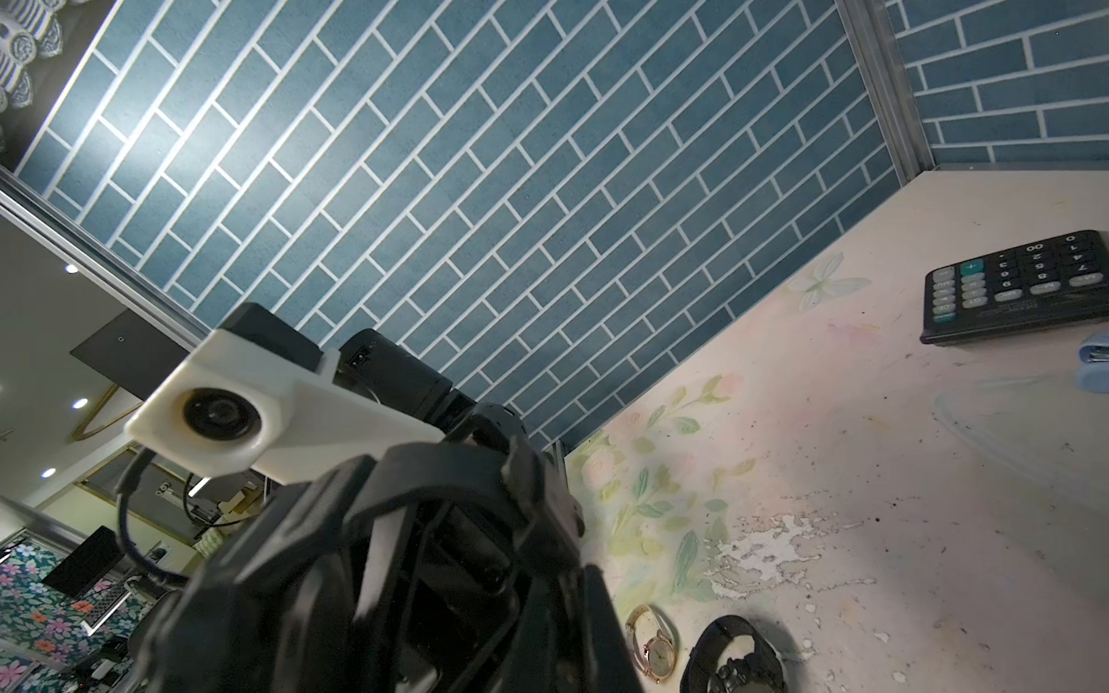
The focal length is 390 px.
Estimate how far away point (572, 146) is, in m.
0.574
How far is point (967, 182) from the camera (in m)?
0.516
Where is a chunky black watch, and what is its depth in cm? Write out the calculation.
Pixel: (760, 667)
Edges: (689, 654), (776, 654)
Apparent span = 776 - 689 = 87 px
Actual span: about 6.7 cm
Distance from the camera = focal length * actual span / apparent span = 390 * 6.7 / 87 = 30.0 cm
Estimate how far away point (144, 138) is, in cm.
51.8
